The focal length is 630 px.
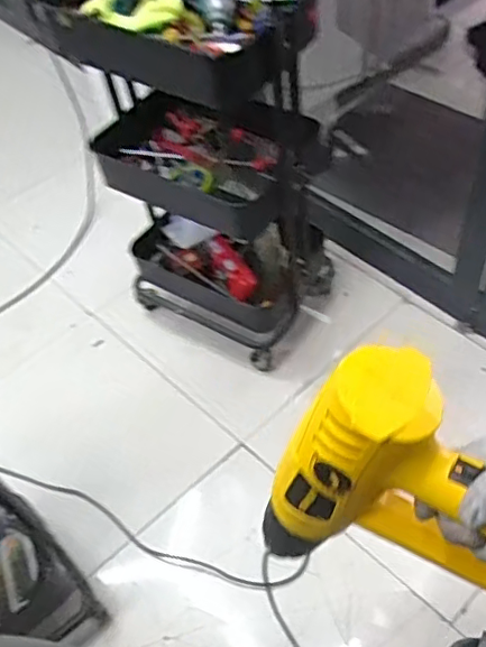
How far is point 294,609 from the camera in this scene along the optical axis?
1191 mm

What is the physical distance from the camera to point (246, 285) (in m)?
1.540

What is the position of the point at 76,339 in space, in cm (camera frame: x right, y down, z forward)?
(-43.3, 5.0, 172.5)

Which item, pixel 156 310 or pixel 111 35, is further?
pixel 156 310

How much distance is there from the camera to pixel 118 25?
1.129 metres

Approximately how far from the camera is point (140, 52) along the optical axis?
1.129 metres

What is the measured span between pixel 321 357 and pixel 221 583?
63.3 cm

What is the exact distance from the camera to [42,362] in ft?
5.668

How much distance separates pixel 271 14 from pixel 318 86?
3.178 feet

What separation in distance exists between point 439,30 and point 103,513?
2191mm

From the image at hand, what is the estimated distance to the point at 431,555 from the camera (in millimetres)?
415

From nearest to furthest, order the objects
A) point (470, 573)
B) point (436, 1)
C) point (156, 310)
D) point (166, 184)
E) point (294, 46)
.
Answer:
point (470, 573) → point (294, 46) → point (166, 184) → point (156, 310) → point (436, 1)

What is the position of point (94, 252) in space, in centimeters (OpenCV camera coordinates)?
(-42.5, -19.4, 193.6)

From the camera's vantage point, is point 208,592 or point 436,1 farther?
point 436,1

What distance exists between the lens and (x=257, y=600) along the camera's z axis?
1211 millimetres

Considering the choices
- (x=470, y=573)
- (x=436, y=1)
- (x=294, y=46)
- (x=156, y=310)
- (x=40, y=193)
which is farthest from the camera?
(x=436, y=1)

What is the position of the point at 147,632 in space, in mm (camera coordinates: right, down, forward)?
(-190, 610, 1189)

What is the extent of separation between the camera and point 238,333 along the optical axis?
1.547 metres

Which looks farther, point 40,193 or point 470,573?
point 40,193

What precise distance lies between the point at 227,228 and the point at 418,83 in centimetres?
152.2

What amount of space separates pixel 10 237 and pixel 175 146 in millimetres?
846

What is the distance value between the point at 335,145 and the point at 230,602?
1.381 meters

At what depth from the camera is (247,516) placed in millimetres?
1383
